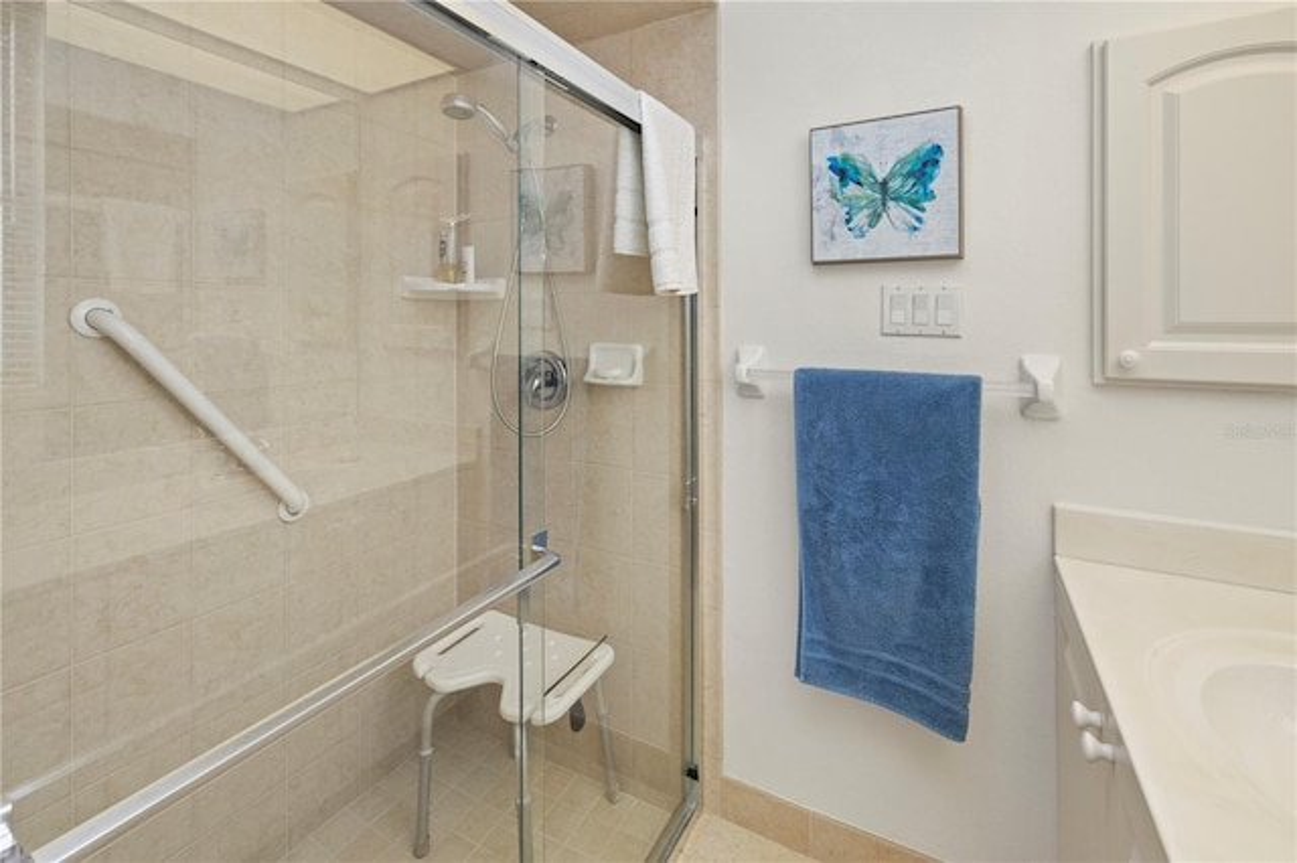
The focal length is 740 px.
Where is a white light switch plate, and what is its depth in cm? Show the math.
Position in the image: (921, 310)
Opposite edges: (880, 310), (963, 310)
Span in pixels = 963 - 880 = 83 px
Real span ≈ 16.0 cm
Distance from the camera = focal length · real span / span in pixels = 740 · 16.0 / 83 = 142.7 cm
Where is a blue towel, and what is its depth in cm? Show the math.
Position in the image: (890, 539)
Opposite edges: (878, 373), (902, 714)
Span in pixels = √((902 - 878)² + (714 - 373)²) = 342 px
Real span ≈ 65.1 cm
Distance from the camera = focal length · real span / span in pixels = 740 · 65.1 / 342 = 140.9 cm
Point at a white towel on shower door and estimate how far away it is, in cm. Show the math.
Position in the image: (669, 197)
Opposite edges: (659, 102), (677, 294)
Span in pixels = √((677 - 659)² + (294 - 102)²) = 193 px
Real span ≈ 37.1 cm
Distance from the camera = focal length · real span / span in pixels = 740 · 37.1 / 193 = 142.2 cm
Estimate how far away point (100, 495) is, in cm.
113.8
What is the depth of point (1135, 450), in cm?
129.5
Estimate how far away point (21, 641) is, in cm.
105.0
